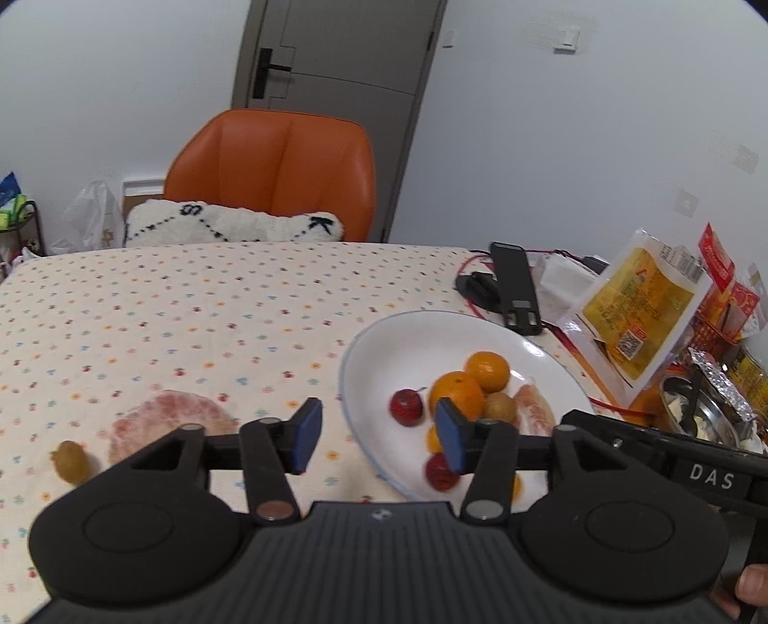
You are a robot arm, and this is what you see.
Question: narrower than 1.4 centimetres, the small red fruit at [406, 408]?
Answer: nope

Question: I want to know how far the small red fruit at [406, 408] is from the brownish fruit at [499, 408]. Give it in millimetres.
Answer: 73

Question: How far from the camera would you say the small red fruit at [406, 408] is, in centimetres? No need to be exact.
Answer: 24

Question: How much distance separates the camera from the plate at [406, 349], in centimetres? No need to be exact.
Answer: 30

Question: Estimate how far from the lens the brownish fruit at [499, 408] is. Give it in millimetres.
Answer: 256

